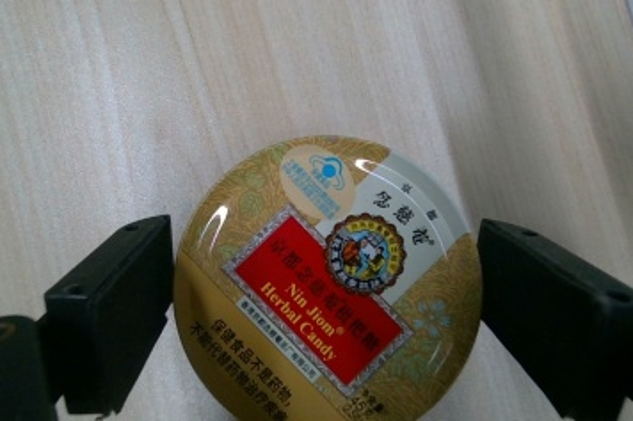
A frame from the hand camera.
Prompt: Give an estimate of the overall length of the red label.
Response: Around 36 millimeters.

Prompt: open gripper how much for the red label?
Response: Around 14 millimeters.

